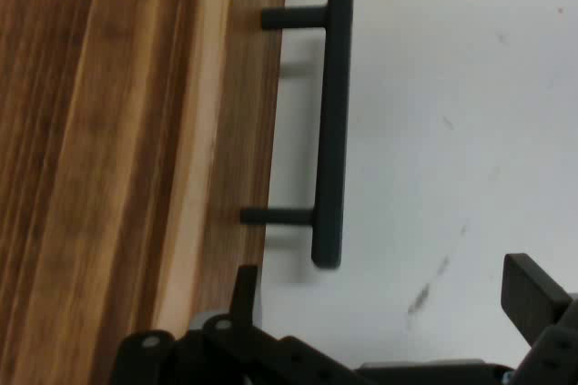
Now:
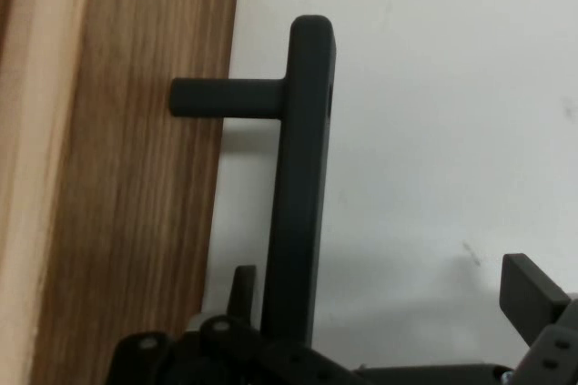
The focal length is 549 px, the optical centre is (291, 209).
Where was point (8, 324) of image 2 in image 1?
[207, 93]
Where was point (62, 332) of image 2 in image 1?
[227, 109]
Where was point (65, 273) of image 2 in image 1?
[228, 79]
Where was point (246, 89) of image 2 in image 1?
[307, 13]
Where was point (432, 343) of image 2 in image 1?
[418, 176]
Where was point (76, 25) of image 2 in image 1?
out of view
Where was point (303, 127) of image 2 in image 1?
[341, 34]
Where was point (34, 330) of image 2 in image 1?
[219, 97]
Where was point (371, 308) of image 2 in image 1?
[380, 160]
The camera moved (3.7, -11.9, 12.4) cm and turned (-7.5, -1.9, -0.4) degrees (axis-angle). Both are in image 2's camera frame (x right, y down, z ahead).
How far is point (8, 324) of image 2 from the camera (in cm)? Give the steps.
Same point in image 1: (207, 93)
Lens distortion: small
Corrected for the turn = (207, 93) rotated by (7.5, 1.9, 0.4) degrees = (224, 16)
Shift in y = 16 - 324 = -308 px
Pixels from centre = 16 - 209 = -193 px
Depth = (focal length × move down - pixels from centre × move ahead) / shift = (549 × (-11.9) - (-193) × 12.4) / (-308) = (-6533.1 - (-2393.2)) / (-308) = -4139.9 / (-308) = 13.4 cm
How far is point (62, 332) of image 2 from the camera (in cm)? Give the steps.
Same point in image 1: (227, 109)
Lens distortion: small
Corrected for the turn = (227, 109) rotated by (7.5, 1.9, 0.4) degrees = (245, 33)
Shift in y = 33 - 332 = -299 px
Pixels from centre = 33 - 209 = -176 px
Depth = (focal length × move down - pixels from centre × move ahead) / shift = (549 × (-11.9) - (-176) × 12.4) / (-299) = (-6533.1 - (-2182.4)) / (-299) = -4350.7 / (-299) = 14.6 cm
